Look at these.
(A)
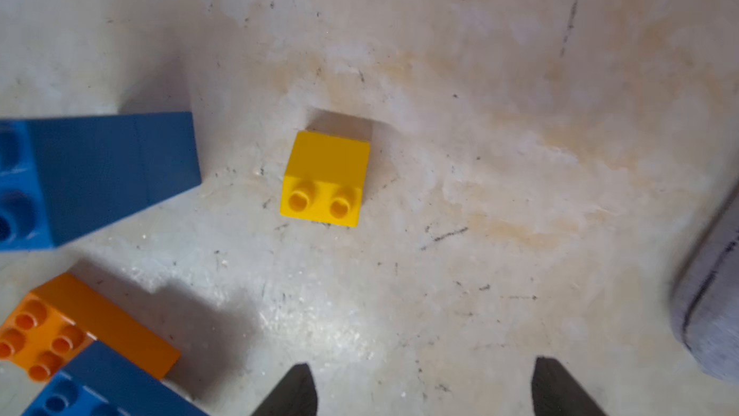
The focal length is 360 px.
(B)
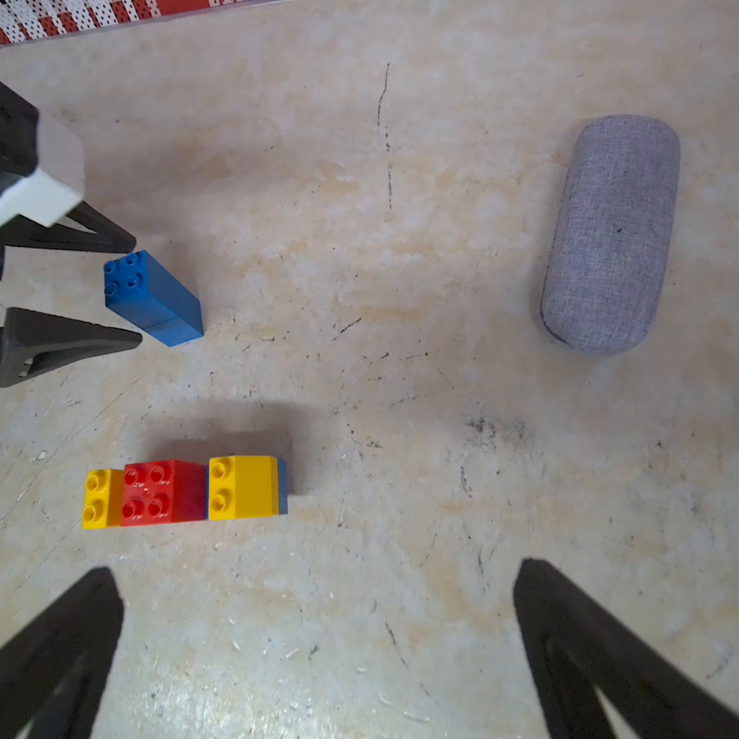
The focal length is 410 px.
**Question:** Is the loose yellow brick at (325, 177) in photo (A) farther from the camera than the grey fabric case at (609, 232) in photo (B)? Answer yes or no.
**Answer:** no

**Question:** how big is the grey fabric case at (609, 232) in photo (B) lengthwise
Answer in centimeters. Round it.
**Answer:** 16 centimeters

